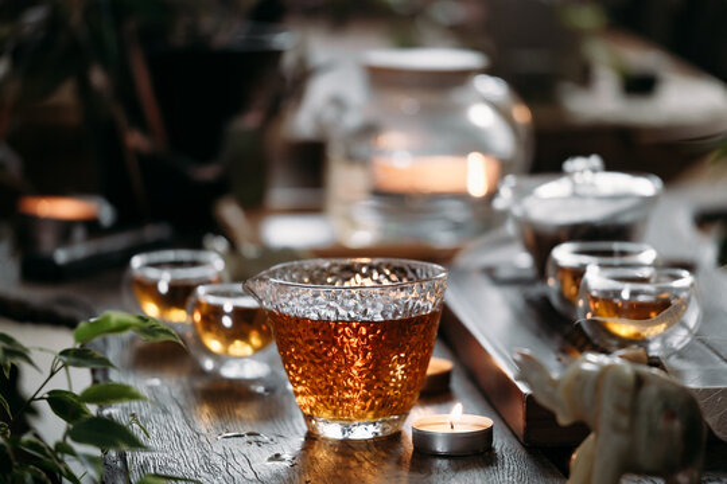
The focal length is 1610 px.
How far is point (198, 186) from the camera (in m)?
1.31
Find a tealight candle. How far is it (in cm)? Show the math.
Location: (453, 433)
Endpoints: (412, 434), (492, 433)
Span in pixels = sqrt((492 - 412)^2 + (434 - 433)^2) = 80 px
True span: about 3.8 cm
Distance from the camera = focal length * true span / span in pixels = 1610 * 3.8 / 80 = 76.5 cm
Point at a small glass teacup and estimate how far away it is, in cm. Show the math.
Location: (640, 308)
Endpoints: (578, 301), (700, 313)
Span in pixels = sqrt((700 - 578)^2 + (313 - 301)^2) = 123 px
True span: about 6.5 cm
Distance from the camera = focal length * true span / span in pixels = 1610 * 6.5 / 123 = 85.1 cm
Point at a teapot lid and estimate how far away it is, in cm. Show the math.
Location: (582, 194)
Endpoints: (510, 200), (661, 186)
Span in pixels = sqrt((661 - 510)^2 + (200 - 186)^2) = 152 px
True span: about 9.8 cm
Distance from the camera = focal length * true span / span in pixels = 1610 * 9.8 / 152 = 103.8 cm
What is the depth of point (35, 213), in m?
1.27
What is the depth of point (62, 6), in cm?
118.6
